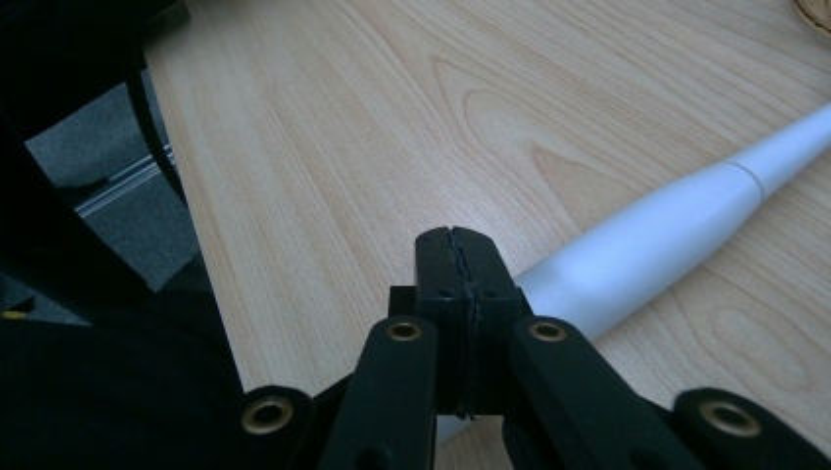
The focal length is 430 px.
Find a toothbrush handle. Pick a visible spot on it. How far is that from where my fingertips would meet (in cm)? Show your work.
Where the fingertips would meet: at (448, 267), depth ≈ 11.2 cm
Toothbrush handle: at (665, 235), depth ≈ 11.4 cm
Forward = object depth - fingertip depth = 11.4 - 11.2 = 0.2 cm
Right of the fingertips ≈ 5.9 cm
Down from the fingertips ≈ -0.8 cm
Straight-line distance = √(forward² + right² + down²) = √(0.2² + 5.9² + (-0.8)²) = 6.0 cm
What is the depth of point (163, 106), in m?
0.226
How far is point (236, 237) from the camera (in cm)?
16.9
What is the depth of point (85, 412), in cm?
16.4
